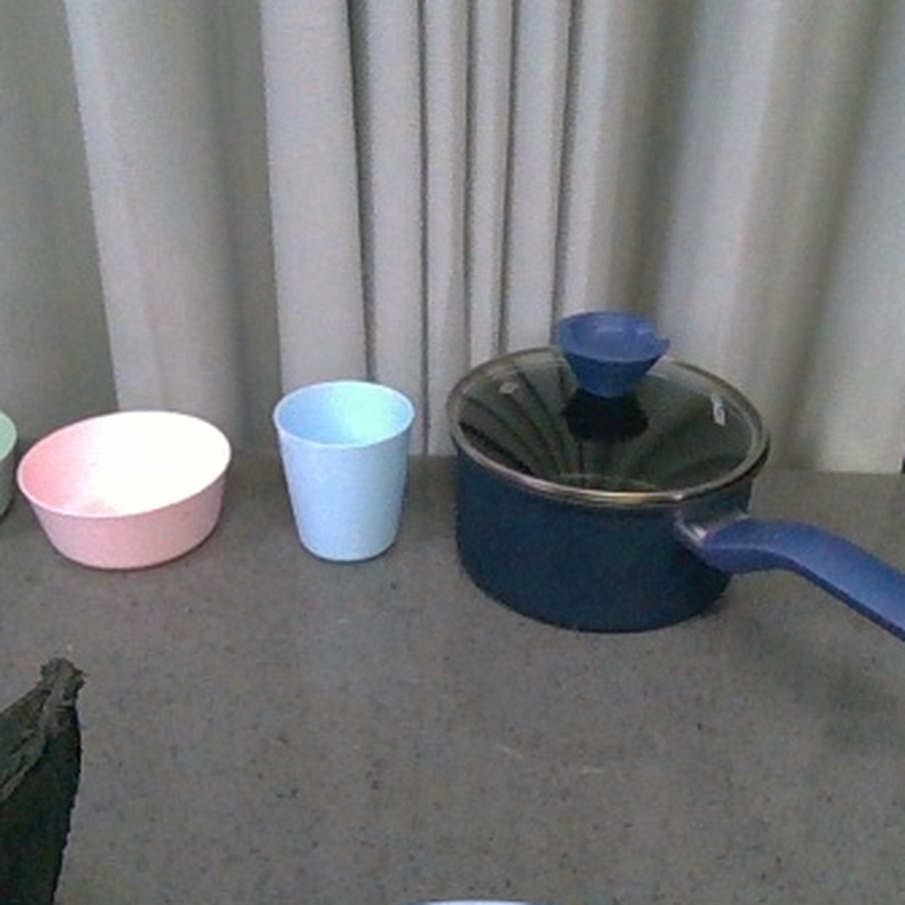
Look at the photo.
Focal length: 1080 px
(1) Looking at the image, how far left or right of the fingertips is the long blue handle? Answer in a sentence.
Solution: The sideways correction needed to align the end effector with the long blue handle is 7.1 inches to the right.
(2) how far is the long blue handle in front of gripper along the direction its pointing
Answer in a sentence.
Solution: The long blue handle lies ahead of the gripper tips, along the gripper axis, by 10.7 inches.
